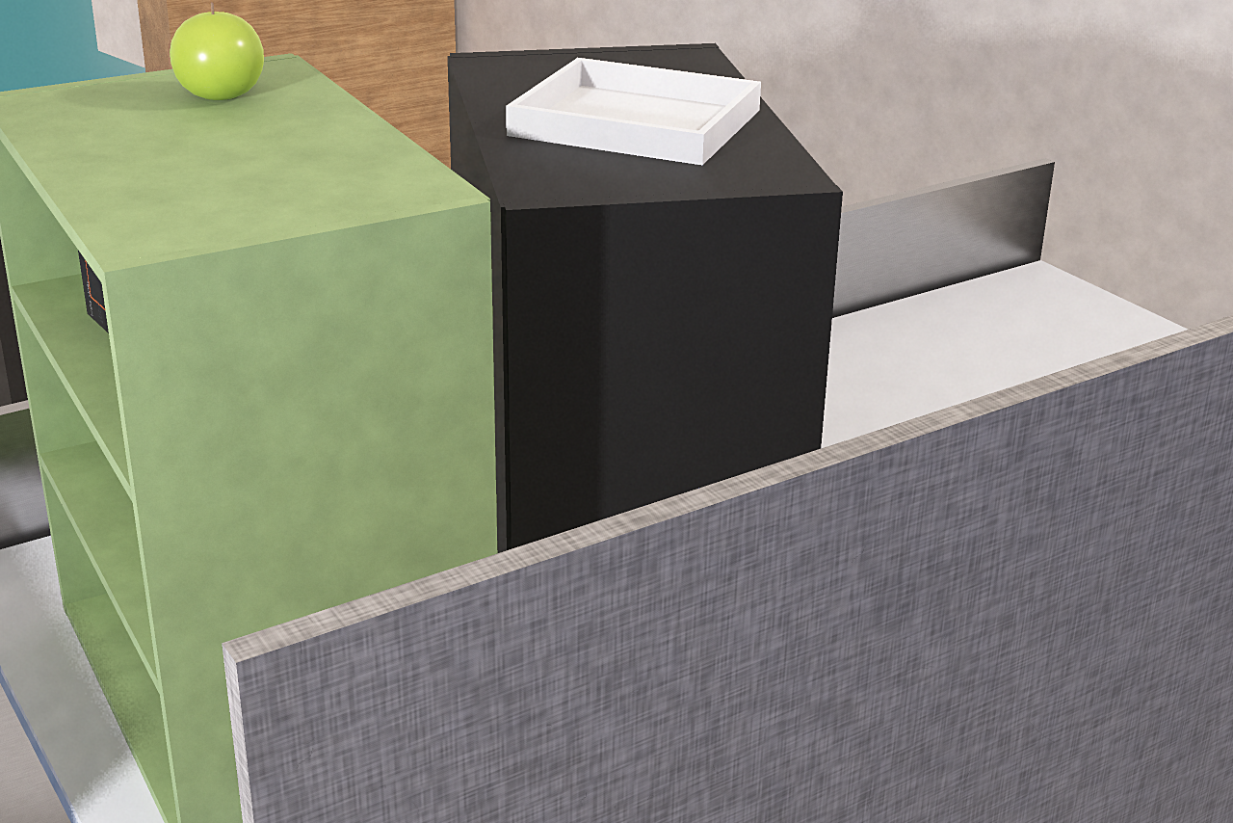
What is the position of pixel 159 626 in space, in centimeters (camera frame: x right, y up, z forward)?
(-36.4, -17.2, 133.5)

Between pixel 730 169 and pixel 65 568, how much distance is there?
0.82 metres

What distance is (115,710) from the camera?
1.63 meters

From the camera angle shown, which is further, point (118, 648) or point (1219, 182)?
point (1219, 182)

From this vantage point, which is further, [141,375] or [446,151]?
[446,151]

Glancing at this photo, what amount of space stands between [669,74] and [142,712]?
822 millimetres

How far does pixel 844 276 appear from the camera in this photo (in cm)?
248.3

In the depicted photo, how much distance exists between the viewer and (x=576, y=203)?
1.46m

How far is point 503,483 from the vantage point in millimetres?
1600

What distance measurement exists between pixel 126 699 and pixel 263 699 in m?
0.83

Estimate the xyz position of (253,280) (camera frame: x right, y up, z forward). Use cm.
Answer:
(-27.0, 9.7, 124.8)

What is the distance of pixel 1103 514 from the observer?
1242 mm

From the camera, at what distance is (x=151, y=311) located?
121.8cm

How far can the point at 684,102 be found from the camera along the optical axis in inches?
67.06

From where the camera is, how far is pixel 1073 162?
11.919 feet

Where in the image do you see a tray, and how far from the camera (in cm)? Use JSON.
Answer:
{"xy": [638, 104], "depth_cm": 169.5}

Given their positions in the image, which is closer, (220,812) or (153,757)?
(220,812)

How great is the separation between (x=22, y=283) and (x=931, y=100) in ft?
8.62
